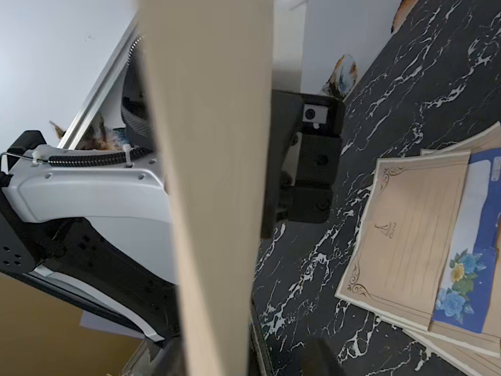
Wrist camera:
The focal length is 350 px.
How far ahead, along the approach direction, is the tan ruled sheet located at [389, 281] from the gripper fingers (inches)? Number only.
9.3
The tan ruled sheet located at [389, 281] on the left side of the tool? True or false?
False
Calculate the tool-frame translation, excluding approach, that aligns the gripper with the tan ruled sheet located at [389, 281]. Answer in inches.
6.2 right, 8.2 down
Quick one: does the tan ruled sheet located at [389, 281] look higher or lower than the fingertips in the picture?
Higher
